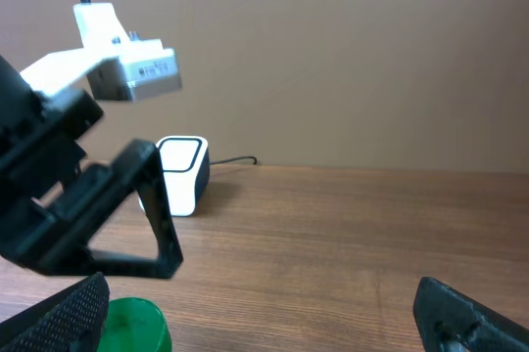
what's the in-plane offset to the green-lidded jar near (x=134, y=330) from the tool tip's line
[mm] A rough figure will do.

83 millimetres left / 106 millimetres down

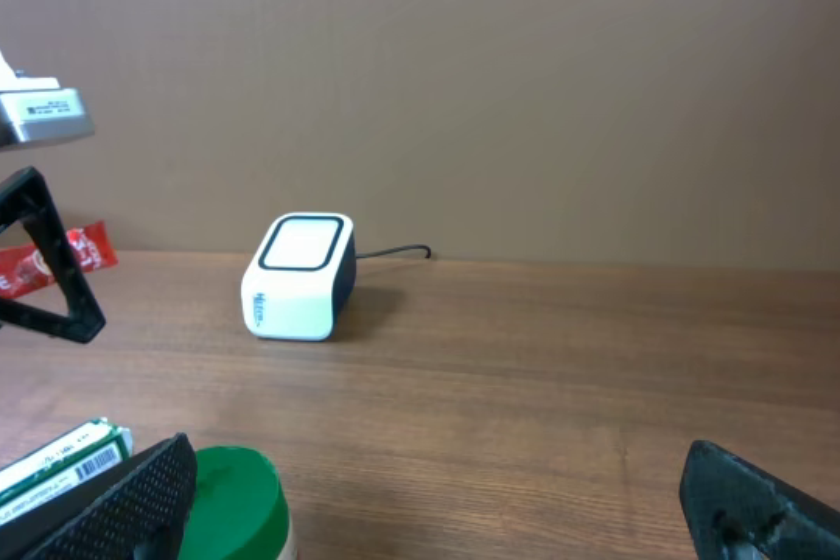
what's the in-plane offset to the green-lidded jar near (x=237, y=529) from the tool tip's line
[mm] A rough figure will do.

81 millimetres left / 105 millimetres down

